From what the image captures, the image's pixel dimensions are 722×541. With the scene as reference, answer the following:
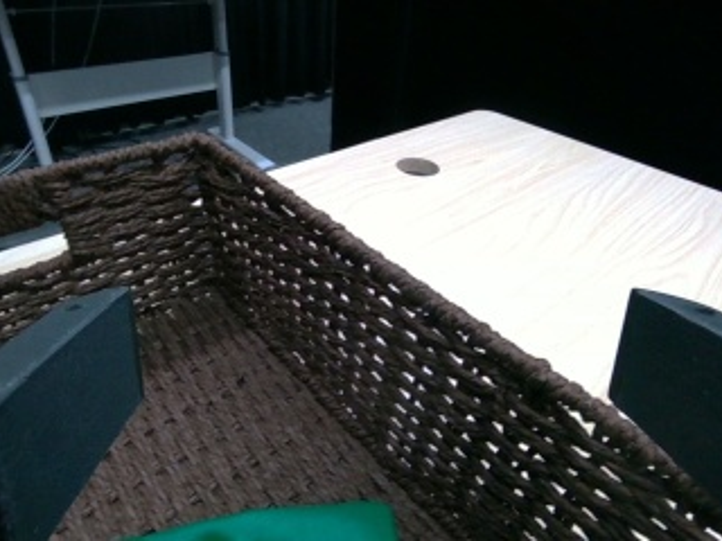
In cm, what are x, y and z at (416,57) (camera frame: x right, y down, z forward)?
(14.3, -55.9, 129.1)

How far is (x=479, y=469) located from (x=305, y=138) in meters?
2.279

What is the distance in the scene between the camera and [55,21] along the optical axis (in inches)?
69.93

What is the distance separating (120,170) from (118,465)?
6.31 inches

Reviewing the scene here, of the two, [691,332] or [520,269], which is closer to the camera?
[691,332]

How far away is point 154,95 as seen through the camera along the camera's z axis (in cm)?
191.7

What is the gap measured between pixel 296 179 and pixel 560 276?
27.7 cm

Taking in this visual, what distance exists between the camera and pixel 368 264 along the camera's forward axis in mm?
211

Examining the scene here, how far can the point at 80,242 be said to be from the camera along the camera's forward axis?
0.880ft

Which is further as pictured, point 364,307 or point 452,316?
point 364,307

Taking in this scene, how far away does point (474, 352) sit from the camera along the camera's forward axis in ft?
0.602

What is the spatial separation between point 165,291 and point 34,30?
6.586 feet

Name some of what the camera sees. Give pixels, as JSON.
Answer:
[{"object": "green cloth", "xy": [283, 526]}]

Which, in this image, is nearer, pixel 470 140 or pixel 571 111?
pixel 470 140

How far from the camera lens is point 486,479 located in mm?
202

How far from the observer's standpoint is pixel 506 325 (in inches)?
14.29

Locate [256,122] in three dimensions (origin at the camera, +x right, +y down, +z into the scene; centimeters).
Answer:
(-53.3, -74.8, 245.3)

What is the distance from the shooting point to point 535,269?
424 mm
